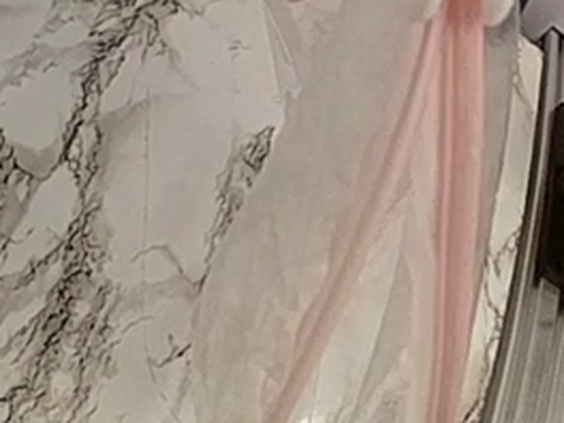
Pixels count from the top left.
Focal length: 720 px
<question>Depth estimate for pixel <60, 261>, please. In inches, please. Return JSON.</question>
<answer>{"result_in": 14.4}</answer>
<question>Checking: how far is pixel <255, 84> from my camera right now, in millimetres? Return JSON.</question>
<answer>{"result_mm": 487}</answer>
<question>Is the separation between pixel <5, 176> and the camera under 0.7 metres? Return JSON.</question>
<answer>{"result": true}</answer>
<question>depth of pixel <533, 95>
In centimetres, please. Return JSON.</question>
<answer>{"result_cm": 64.4}</answer>
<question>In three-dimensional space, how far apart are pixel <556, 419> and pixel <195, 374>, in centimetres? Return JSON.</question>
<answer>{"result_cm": 26.9}</answer>
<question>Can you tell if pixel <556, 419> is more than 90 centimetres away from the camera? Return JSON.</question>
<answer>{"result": false}</answer>
